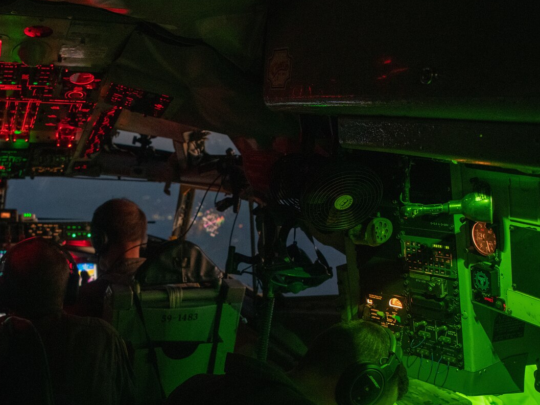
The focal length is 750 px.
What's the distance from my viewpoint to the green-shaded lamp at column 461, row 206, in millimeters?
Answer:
1393mm.
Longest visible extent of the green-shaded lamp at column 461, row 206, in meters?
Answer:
0.161m.
